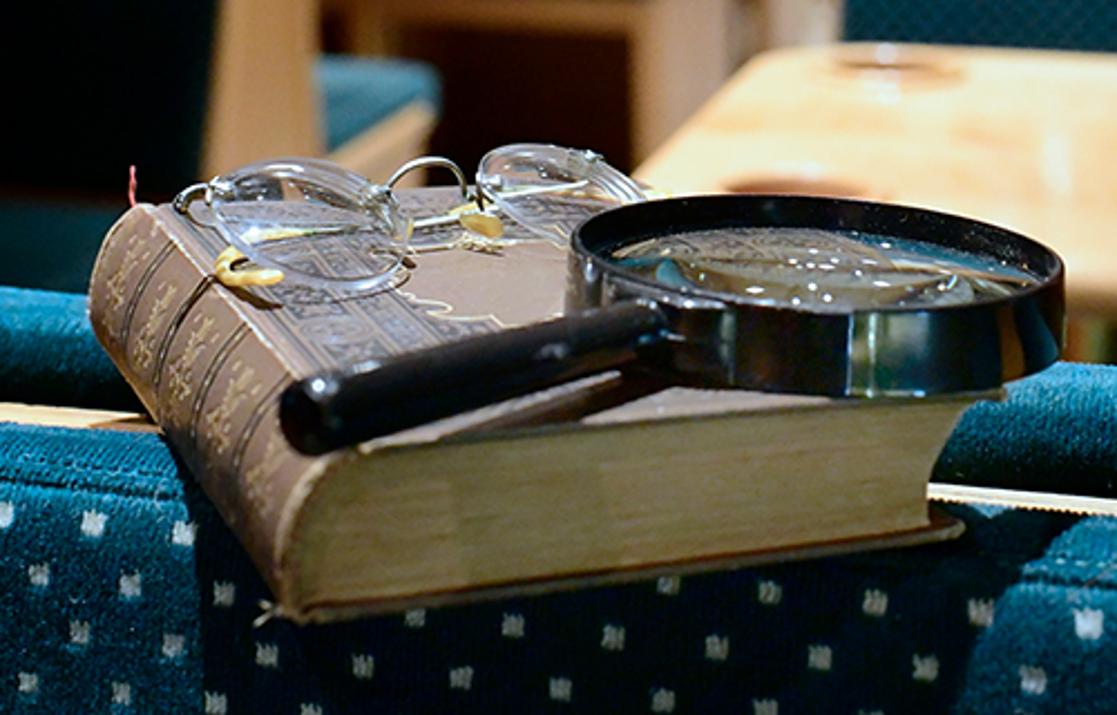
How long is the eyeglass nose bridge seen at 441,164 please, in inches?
0.9 in
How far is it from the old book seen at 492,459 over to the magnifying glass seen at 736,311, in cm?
5.8 cm
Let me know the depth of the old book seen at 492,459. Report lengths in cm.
41.7 cm
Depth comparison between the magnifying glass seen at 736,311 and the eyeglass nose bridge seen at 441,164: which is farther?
the eyeglass nose bridge
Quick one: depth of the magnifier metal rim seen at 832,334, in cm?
42.0 cm
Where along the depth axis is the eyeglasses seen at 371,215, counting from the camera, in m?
0.513 m
